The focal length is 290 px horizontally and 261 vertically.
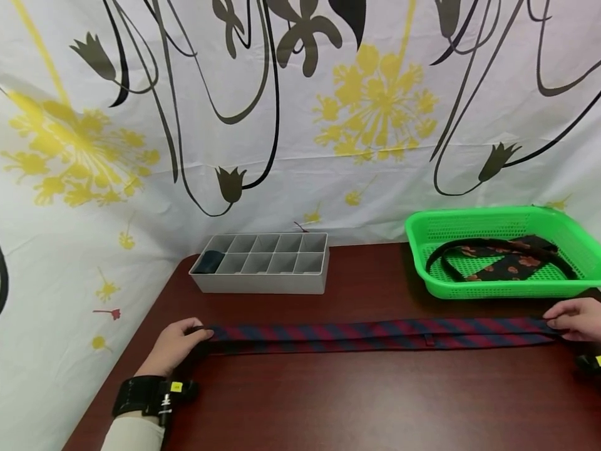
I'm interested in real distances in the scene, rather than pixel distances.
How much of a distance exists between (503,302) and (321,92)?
583mm

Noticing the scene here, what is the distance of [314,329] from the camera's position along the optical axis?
0.590m

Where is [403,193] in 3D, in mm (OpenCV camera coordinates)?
(245, -86, 679)

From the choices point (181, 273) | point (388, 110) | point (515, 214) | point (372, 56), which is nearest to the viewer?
point (372, 56)

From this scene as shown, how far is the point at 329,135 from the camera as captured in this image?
0.596m

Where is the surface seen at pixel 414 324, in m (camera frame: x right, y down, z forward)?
(0.225, 0.216, 0.559)

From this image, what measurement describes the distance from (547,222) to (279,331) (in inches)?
26.90

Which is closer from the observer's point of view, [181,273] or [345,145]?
[345,145]

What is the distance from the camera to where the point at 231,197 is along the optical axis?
2.347 ft

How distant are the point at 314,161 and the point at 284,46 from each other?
237 millimetres

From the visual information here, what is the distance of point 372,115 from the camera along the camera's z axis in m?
0.561

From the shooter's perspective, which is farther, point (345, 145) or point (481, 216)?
point (481, 216)

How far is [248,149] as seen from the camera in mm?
624

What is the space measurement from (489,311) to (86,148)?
828 millimetres

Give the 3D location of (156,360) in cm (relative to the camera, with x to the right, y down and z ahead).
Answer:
(-23.9, 25.1, 52.1)

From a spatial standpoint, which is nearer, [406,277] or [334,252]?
[406,277]

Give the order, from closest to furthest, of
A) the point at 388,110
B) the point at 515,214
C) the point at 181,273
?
the point at 388,110 → the point at 515,214 → the point at 181,273

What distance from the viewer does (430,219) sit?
0.720 meters

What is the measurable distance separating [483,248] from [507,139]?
289 millimetres

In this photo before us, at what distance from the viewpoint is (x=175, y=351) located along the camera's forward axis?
21.13 inches

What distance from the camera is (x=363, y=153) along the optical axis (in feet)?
2.008

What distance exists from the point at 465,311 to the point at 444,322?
0.053 metres

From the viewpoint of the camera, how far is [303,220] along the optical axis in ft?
2.474
